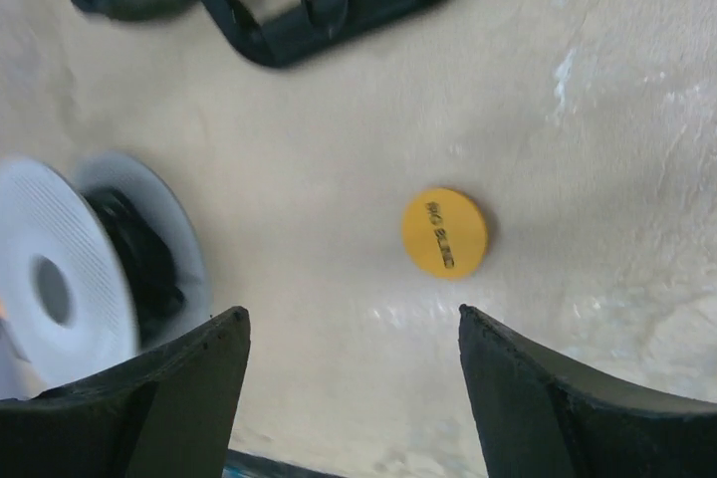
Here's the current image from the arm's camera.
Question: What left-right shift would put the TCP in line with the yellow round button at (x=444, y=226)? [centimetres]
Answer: right 4.6 cm

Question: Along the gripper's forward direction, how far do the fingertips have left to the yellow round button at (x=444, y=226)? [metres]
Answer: 0.075 m

